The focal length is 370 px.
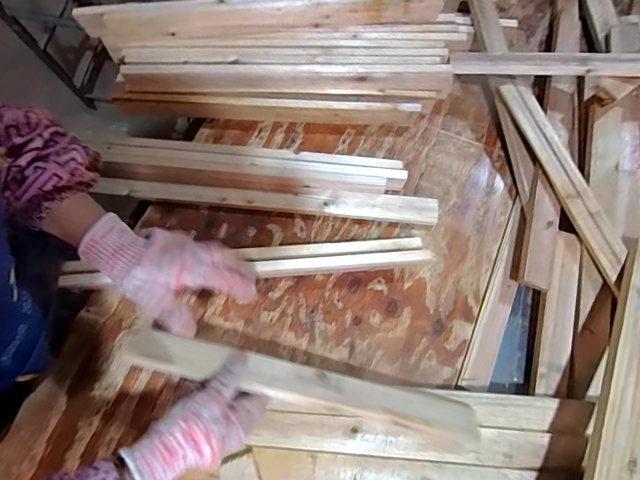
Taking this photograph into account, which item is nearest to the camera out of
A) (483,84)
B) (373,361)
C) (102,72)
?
(373,361)

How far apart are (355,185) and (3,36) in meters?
1.131

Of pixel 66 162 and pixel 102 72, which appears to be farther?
pixel 102 72

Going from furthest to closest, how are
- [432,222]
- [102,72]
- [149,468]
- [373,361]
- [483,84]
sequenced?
[102,72]
[483,84]
[432,222]
[373,361]
[149,468]

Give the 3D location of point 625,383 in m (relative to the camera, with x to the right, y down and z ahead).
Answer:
(0.339, 0.159, 0.409)

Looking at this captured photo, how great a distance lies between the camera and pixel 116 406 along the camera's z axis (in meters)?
0.476

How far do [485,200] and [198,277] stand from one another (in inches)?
17.05

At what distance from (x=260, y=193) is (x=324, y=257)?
0.142 m

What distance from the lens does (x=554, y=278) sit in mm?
499

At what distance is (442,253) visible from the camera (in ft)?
1.782

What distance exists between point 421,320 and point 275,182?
0.949 feet

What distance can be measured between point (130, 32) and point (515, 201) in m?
0.631

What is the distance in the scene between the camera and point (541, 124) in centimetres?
54.4

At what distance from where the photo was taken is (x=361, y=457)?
1.435ft

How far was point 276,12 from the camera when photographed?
1.784 feet

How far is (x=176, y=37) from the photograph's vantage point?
554 millimetres

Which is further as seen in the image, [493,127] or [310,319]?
[493,127]

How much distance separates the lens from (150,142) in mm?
550

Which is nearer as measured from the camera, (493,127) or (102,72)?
(493,127)

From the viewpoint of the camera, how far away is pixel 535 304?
20.83 inches

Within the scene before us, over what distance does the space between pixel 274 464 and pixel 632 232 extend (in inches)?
22.31

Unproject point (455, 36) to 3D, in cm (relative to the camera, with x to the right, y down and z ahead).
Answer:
(21.2, -31.9, 57.6)

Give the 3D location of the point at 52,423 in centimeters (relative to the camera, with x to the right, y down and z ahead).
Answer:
(-33.8, 23.2, 46.6)
